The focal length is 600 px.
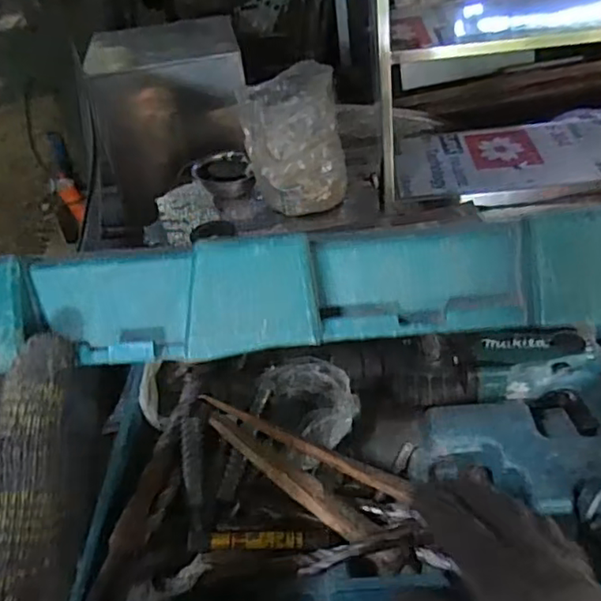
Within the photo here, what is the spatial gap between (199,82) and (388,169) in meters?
0.76

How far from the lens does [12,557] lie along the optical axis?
10.03 inches

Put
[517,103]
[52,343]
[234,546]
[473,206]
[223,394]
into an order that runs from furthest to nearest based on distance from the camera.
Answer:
[517,103] > [473,206] > [223,394] > [234,546] > [52,343]

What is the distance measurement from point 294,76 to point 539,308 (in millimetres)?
973

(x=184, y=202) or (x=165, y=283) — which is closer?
(x=165, y=283)

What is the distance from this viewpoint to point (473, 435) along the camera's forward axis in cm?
48.9

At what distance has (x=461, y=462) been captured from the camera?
0.49 meters

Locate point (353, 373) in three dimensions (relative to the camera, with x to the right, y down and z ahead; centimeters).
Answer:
(4.8, 6.7, 54.6)

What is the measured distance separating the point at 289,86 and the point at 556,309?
983 millimetres

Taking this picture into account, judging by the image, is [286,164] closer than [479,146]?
Yes

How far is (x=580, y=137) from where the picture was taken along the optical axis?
1.26 meters

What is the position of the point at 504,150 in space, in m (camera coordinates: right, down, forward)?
(0.425, -0.313, 1.251)

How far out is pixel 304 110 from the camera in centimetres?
111.4

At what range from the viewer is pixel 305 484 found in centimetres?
44.4

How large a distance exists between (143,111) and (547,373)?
148.4 cm

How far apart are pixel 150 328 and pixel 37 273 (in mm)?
66

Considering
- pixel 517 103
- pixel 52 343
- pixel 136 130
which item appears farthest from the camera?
pixel 136 130

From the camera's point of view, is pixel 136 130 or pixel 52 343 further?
pixel 136 130

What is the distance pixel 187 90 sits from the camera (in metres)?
1.62

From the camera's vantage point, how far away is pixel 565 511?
16.94 inches

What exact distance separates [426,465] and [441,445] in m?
0.02

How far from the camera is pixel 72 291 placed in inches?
12.58

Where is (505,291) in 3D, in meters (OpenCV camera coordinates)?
(0.106, -0.005, 0.308)
